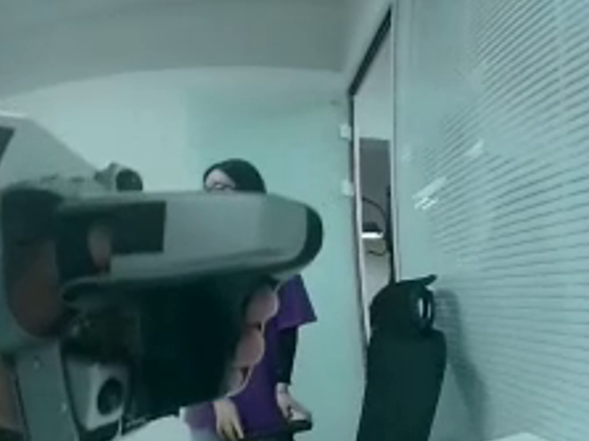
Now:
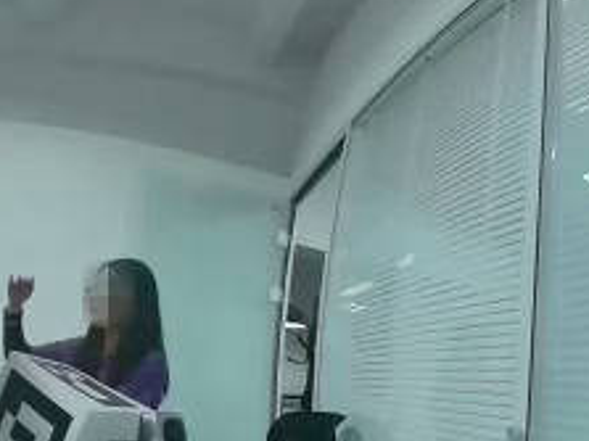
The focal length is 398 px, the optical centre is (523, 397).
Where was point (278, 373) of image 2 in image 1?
[361, 267]
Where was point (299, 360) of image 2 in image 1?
[380, 254]
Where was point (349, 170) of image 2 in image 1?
[401, 42]
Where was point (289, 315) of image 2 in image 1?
[364, 210]
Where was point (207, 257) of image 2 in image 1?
[273, 165]
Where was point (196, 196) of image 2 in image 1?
[251, 108]
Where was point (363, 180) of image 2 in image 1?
[418, 42]
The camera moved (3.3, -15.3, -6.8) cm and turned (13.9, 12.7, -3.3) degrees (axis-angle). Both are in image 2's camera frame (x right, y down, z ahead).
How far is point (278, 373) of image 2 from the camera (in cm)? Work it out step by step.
Same point in image 1: (361, 267)
Lens distortion: too large to triangulate
Depth by eye ≈ 201.0 cm
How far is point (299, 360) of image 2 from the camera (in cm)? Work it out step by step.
Same point in image 1: (380, 254)
Lens distortion: too large to triangulate
Depth by eye ≈ 208.3 cm
